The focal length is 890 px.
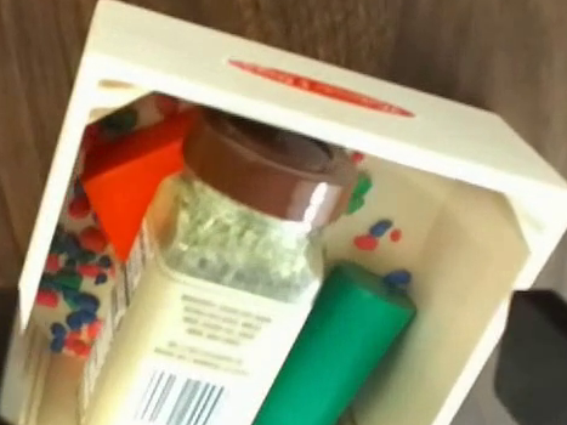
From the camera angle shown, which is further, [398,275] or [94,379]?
[398,275]

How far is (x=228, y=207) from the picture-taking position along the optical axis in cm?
22.5

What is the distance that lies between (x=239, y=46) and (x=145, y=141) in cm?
4.2

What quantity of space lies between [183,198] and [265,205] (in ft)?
0.07

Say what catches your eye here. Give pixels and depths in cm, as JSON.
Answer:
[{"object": "green cylinder", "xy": [334, 356], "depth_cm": 29.9}, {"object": "jar", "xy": [207, 321], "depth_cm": 22.9}]

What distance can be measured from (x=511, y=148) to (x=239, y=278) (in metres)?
0.09

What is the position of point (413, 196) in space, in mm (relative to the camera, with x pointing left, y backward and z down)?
(-41, -308, -5)

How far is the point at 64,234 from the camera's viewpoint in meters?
0.30

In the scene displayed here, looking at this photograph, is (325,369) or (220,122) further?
(325,369)

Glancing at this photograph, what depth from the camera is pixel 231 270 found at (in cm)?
22.7

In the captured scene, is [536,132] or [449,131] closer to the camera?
[449,131]

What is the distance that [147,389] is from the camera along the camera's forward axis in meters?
0.23

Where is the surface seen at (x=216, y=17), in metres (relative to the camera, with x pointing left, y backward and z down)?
(0.021, -0.277, -0.060)

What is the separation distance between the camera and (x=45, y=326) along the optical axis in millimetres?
311

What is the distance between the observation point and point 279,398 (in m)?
0.30

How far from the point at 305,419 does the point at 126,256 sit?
8.6cm

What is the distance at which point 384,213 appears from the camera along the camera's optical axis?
310 millimetres

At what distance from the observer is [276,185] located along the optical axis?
22.0 centimetres
